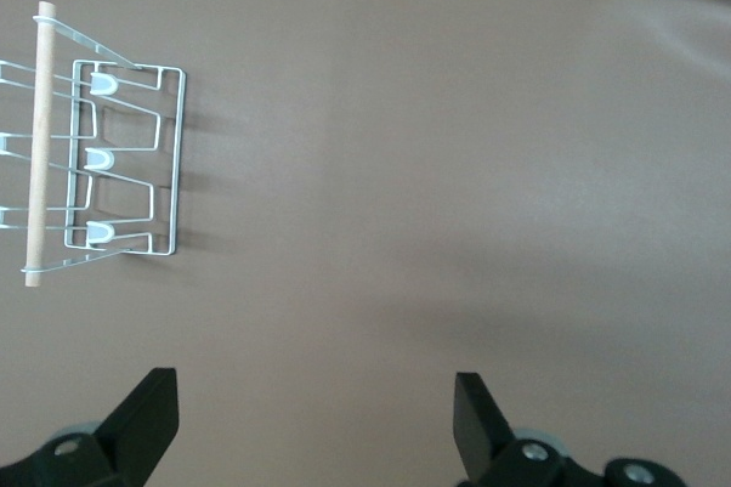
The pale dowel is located 40 cm from the end effector's fingertips.
